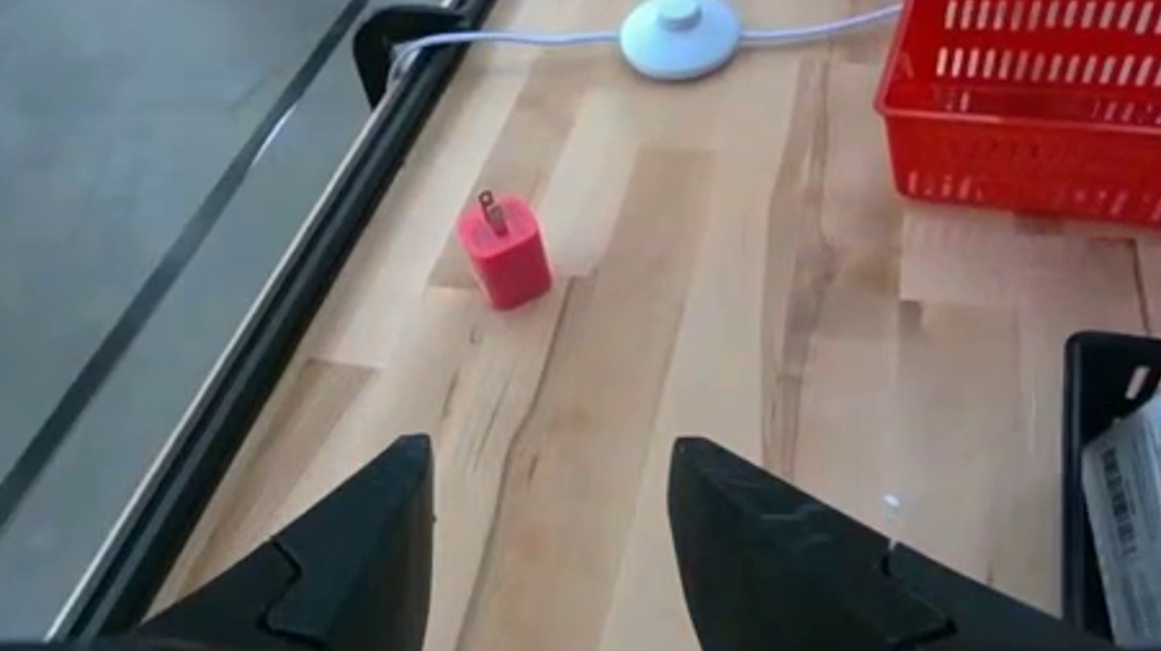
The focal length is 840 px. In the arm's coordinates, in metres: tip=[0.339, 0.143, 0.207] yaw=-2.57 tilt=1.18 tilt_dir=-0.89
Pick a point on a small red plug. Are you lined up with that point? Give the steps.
Small red plug: pixel (505, 250)
Where the gripper would land if it went straight down: below the image
Gap right in the image: about -0.035 m
Gap up in the image: about 0.234 m
Image right, in the arm's axes = (cos(yaw), sin(yaw)) = (cos(-2.57), sin(-2.57)) = (-0.841, -0.541)
Image up, in the arm's axes = (-sin(yaw), cos(yaw)) = (0.541, -0.841)
Move = gap right * image right + gap up * image up = -0.035 * (-0.841, -0.541) + 0.234 * (0.541, -0.841) = (0.156, -0.178) m
Goal = tip + move = (0.339, 0.143) + (0.156, -0.178) = (0.495, -0.035) m
Distance to move = sqrt(0.156^2 + (-0.178)^2) = 0.237 m
Lined up (within 0.02 m)? 0.237 >= 0.02, so no
